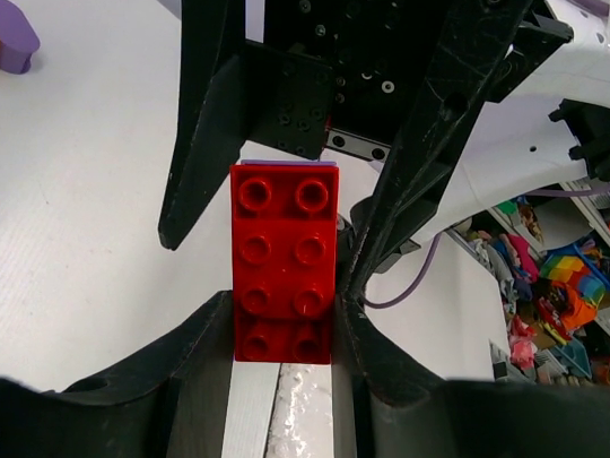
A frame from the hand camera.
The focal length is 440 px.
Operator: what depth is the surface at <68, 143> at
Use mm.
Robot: 434 mm
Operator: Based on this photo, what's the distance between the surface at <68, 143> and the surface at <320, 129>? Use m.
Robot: 0.336 m
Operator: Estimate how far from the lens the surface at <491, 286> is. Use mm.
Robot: 1041 mm
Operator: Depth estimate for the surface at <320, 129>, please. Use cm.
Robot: 20.3 cm
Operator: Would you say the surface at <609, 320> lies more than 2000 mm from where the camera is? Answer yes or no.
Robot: yes
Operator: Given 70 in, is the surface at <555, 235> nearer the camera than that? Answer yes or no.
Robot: no
